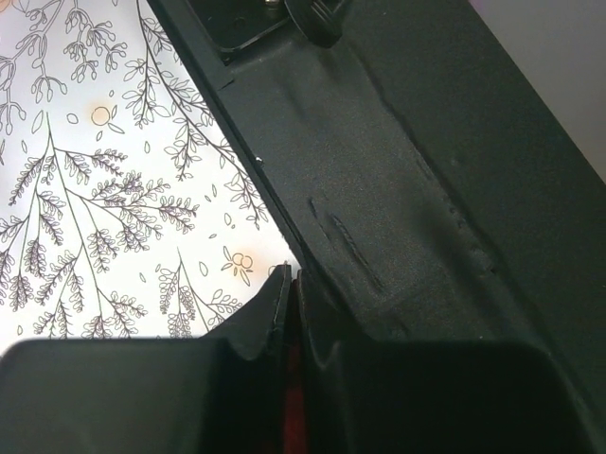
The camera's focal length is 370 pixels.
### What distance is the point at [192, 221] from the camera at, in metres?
I'd estimate 0.161 m.

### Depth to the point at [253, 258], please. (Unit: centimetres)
Its depth is about 15.7 cm.

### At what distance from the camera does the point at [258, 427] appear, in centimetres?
Estimated at 5.8 cm.

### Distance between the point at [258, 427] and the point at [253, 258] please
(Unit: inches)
That's roughly 4.0 in.

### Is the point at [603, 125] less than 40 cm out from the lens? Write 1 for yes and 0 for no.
1

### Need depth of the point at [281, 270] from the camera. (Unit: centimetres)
That's 14.1 cm.

